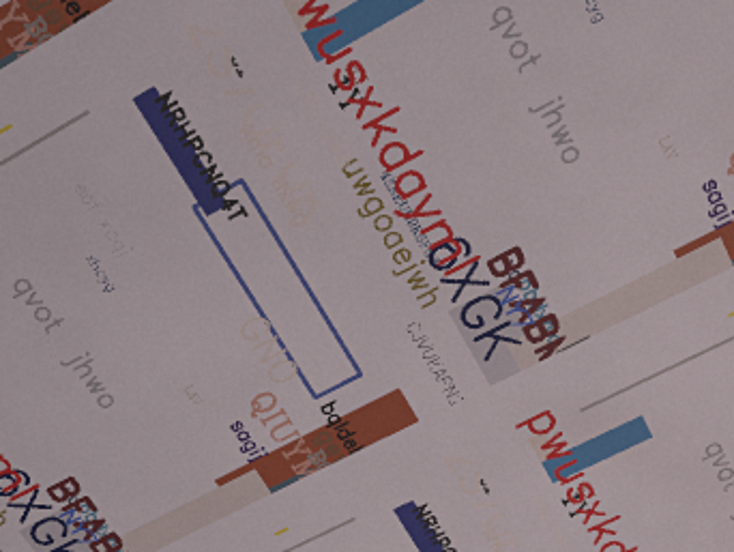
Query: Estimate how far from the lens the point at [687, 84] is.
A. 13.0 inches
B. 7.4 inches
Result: B
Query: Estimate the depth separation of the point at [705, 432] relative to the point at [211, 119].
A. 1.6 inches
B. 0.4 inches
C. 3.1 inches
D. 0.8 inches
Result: A
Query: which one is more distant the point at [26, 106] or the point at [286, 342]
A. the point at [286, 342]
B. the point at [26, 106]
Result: A
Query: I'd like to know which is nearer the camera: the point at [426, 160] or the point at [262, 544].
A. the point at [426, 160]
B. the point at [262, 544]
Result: A
